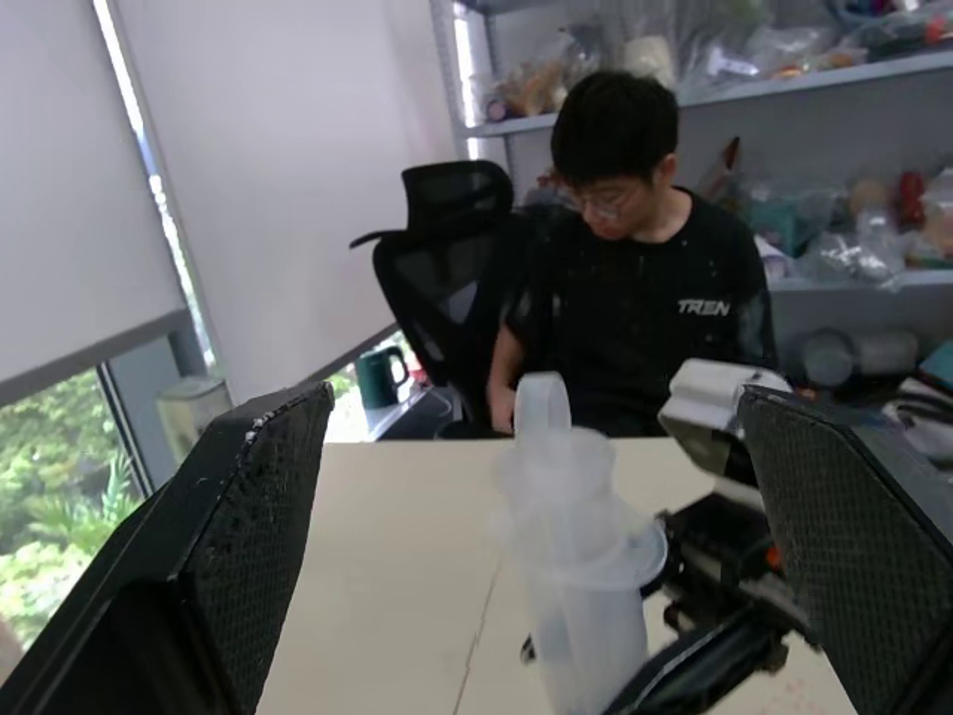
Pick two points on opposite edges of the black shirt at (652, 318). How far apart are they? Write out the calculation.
True size ≈ 41.3 cm
Endpoints: (522, 341), (768, 298)
Size in pixels = √((768 - 522)² + (341 - 298)²) = 250 px
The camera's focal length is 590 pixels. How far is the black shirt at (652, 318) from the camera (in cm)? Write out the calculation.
Depth = focal length × true size / size in pixels = 590 × 41.3 / 250 = 97.5 cm
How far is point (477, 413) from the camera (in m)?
1.113
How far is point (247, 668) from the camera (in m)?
0.068
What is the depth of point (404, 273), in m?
1.100
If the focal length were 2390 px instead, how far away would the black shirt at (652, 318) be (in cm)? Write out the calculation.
Depth = focal length × true size / size in pixels = 2390 × 41.3 / 250 = 394.8 cm
